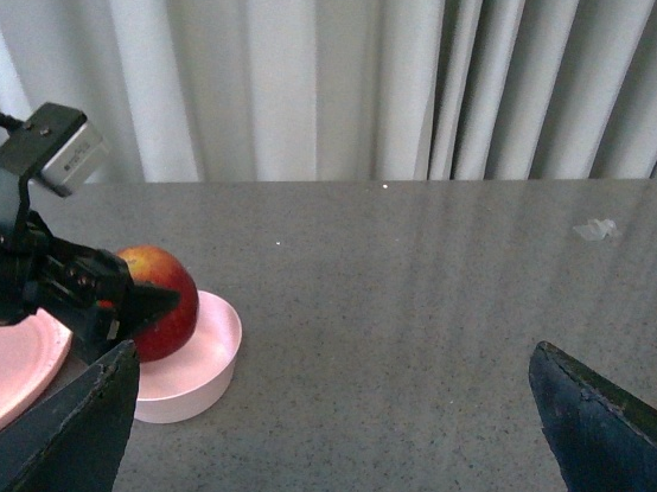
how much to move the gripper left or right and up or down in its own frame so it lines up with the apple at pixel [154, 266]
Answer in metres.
left: 0.113 m / down: 0.117 m
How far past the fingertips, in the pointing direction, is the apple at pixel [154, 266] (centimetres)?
22.0 cm
